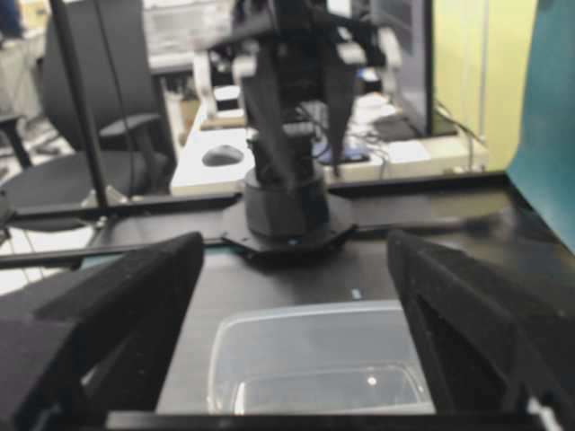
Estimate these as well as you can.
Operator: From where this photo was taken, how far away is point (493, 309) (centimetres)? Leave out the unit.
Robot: 9.9
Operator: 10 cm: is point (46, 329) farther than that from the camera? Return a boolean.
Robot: false
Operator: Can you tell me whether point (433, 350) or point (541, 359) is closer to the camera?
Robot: point (541, 359)
